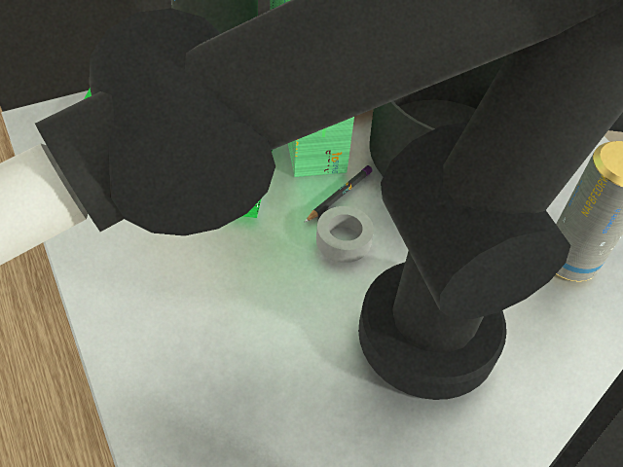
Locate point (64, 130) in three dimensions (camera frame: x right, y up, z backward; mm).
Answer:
(-130, 54, -350)

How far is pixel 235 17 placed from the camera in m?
0.657

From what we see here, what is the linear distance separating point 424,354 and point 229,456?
16.8cm

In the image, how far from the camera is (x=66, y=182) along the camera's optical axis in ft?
1.165

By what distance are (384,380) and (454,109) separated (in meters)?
0.354

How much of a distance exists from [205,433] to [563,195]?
0.429 m

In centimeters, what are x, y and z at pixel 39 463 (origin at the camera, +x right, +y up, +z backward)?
(-53.1, -45.0, -130.0)

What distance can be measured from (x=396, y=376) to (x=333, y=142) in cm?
24.3

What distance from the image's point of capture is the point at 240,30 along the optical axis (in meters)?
0.349

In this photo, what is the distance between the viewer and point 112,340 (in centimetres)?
55.1

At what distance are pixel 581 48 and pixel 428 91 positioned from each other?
17.18 inches

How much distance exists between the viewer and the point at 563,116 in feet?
1.132

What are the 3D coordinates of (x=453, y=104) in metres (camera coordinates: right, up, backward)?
(0.162, 0.148, -0.758)

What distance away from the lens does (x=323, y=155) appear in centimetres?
66.0

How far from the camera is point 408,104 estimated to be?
29.69 inches

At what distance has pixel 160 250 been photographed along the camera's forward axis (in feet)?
2.007

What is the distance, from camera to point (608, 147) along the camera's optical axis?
533 mm

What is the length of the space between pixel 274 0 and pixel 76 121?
1.320 ft
